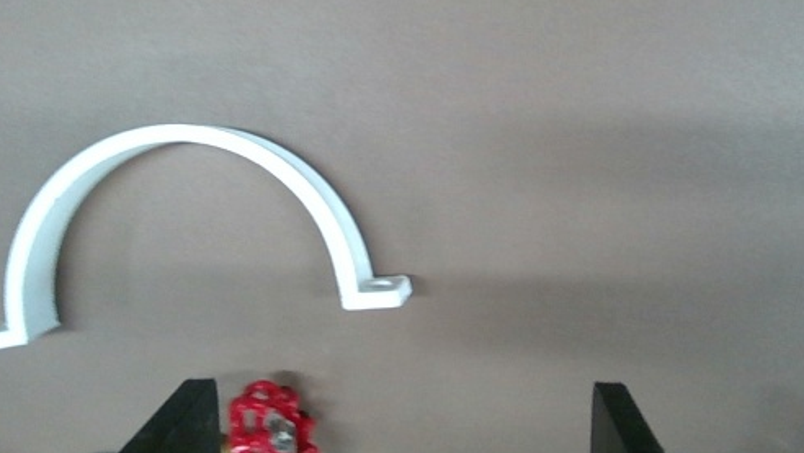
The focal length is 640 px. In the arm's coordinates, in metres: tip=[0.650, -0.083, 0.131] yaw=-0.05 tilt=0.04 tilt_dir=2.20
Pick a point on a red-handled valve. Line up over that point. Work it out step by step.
Red-handled valve: at (268, 442)
Spot straight below the gripper: (431, 291)
Offset right in the image ≈ -0.068 m
Offset up in the image ≈ -0.054 m
Image right, in the arm's axes = (cos(yaw), sin(yaw)) = (cos(-0.05), sin(-0.05)) = (0.999, -0.050)
Image up, in the arm's axes = (-sin(yaw), cos(yaw)) = (0.050, 0.999)
Move = offset right × image right + offset up × image up = -0.068 × (0.999, -0.050) + (-0.054) × (0.050, 0.999) = (-0.071, -0.051) m
Goal = tip + move = (0.650, -0.083) + (-0.071, -0.051) = (0.579, -0.134) m
Length of the move = √((-0.071)² + (-0.051)²) = 0.087 m
Lined up before the move (within 0.02 m)? 0.087 ≥ 0.02, so no
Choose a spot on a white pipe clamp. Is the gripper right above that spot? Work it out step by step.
White pipe clamp: at (177, 134)
Spot straight below the gripper: (431, 291)
Offset right in the image ≈ -0.109 m
Offset up in the image ≈ 0.078 m
Image right, in the arm's axes = (cos(yaw), sin(yaw)) = (cos(-0.05), sin(-0.05)) = (0.999, -0.050)
Image up, in the arm's axes = (-sin(yaw), cos(yaw)) = (0.050, 0.999)
Move = offset right × image right + offset up × image up = -0.109 × (0.999, -0.050) + 0.078 × (0.050, 0.999) = (-0.105, 0.083) m
Goal = tip + move = (0.650, -0.083) + (-0.105, 0.083) = (0.545, 0.000) m
Length of the move = √((-0.105)² + 0.083²) = 0.134 m
Lined up (within 0.02 m)? 0.134 ≥ 0.02, so no
